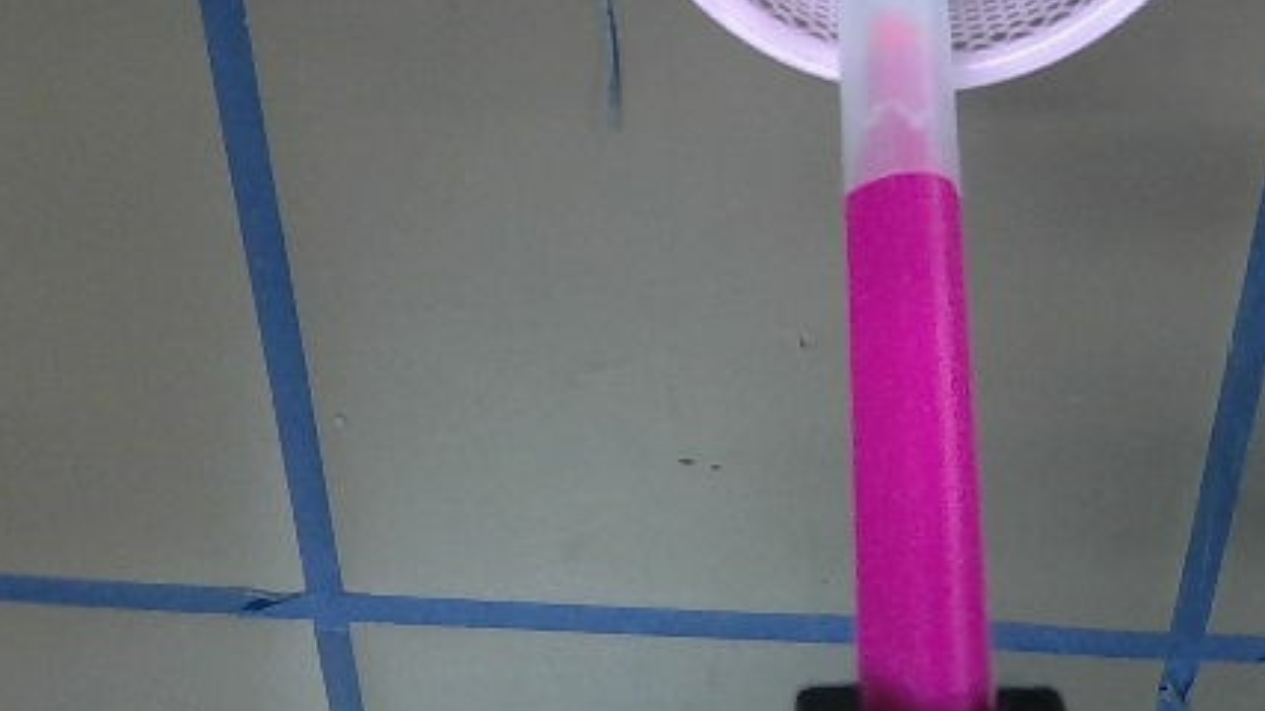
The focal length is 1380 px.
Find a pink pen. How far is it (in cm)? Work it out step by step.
Pixel: (916, 451)
Endpoints: (855, 467), (976, 458)
Size in pixels = √((976 - 855)² + (467 - 458)²) = 121 px
Real size ≈ 1.4 cm
Depth = focal length · real size / size in pixels = 1380 · 1.4 / 121 = 16.0 cm
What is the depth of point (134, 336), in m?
0.344
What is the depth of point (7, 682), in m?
0.402
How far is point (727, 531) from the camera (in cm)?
37.0
